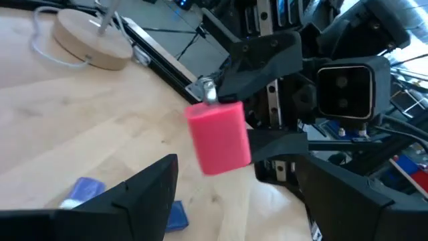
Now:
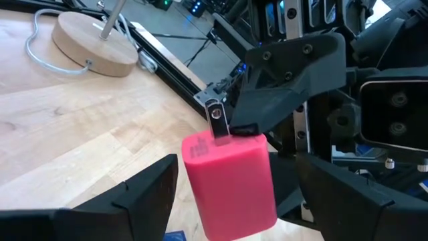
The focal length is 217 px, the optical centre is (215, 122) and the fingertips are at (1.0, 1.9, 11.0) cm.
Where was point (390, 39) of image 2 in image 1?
[339, 36]
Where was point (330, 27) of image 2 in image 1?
[294, 26]
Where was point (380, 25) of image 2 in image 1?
[336, 24]
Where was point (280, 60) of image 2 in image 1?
[255, 52]
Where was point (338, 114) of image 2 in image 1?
[300, 93]
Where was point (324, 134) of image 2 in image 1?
[291, 110]
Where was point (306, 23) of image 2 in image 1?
[275, 23]
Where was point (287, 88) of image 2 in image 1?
[259, 71]
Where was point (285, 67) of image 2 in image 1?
[259, 57]
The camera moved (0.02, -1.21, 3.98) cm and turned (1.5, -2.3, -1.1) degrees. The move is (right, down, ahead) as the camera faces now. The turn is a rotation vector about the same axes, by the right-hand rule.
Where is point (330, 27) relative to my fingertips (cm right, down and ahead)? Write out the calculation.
In image 1: (294, 26)
Lens distortion: small
With the camera's turn undone = (294, 26) rotated by (-1.5, 2.3, 1.1) degrees = (305, 33)
Shift in x = 305 - 330 = -25 px
Pixels from centre = 305 - 215 = 90 px
Depth = (focal length × move right - pixels from centre × move ahead) / shift = (217 × 0.02 - 90 × 3.98) / (-25) = (4.34 - 358.2) / (-25) = -353.86 / (-25) = 14.2 cm
Right of the camera = (x - centre x) × depth / focal length = (330 - 215) × 14.2 / 217 = 7.5 cm
Down from the camera = (y - centre y) × depth / focal length = (27 - 122) × 14.2 / 217 = -6.2 cm
Offset = (right, down, depth) - fingertips = (7.5, -6.2, 14.2) - (1.0, 1.9, 11.0) = (6.5, -8.1, 3.2) cm
Would closing now pinch that exact spot? no
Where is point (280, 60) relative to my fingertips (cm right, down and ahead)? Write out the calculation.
In image 1: (255, 52)
Lens distortion: small
With the camera's turn undone = (255, 52) rotated by (-1.5, 2.3, 1.1) degrees = (265, 59)
Shift in x = 265 - 280 = -15 px
Pixels from centre = 265 - 215 = 50 px
Depth = (focal length × move right - pixels from centre × move ahead) / shift = (217 × 0.02 - 50 × 3.98) / (-15) = (4.34 - 199) / (-15) = -194.66 / (-15) = 13.0 cm
Right of the camera = (x - centre x) × depth / focal length = (280 - 215) × 13.0 / 217 = 3.9 cm
Down from the camera = (y - centre y) × depth / focal length = (60 - 122) × 13.0 / 217 = -3.7 cm
Offset = (right, down, depth) - fingertips = (3.9, -3.7, 13.0) - (1.0, 1.9, 11.0) = (2.9, -5.6, 2.0) cm
Would closing now pinch that exact spot? no
